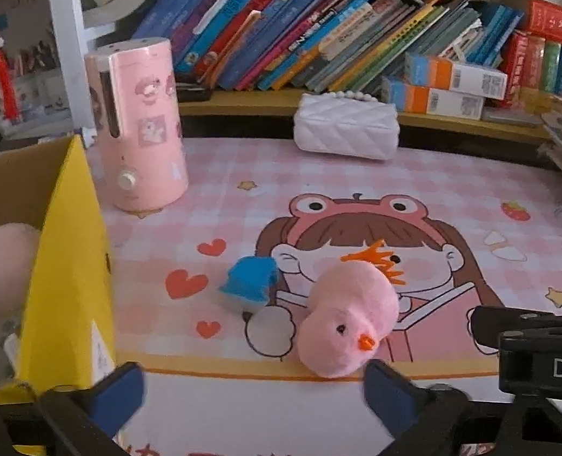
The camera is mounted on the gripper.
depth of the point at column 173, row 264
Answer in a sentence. It's about 0.32 meters away.
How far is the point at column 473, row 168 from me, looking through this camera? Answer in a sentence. The camera is 0.48 meters from the point at column 473, row 168.
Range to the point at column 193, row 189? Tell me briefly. Roughly 0.42 meters.
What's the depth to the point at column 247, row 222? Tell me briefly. Depth: 0.37 meters.
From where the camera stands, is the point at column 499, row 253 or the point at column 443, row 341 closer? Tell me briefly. The point at column 443, row 341.
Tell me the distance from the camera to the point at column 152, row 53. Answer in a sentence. I'd say 0.31 meters.
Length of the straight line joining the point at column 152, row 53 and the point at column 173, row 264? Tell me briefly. Straight line: 0.18 meters.
